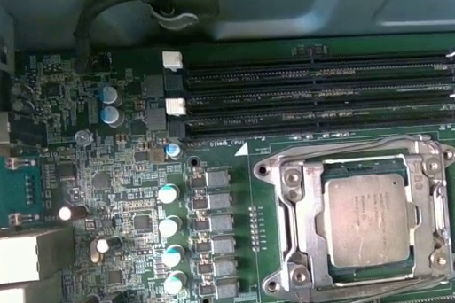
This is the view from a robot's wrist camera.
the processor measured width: 0.041 meters
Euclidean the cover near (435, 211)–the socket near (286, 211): 0.073 meters
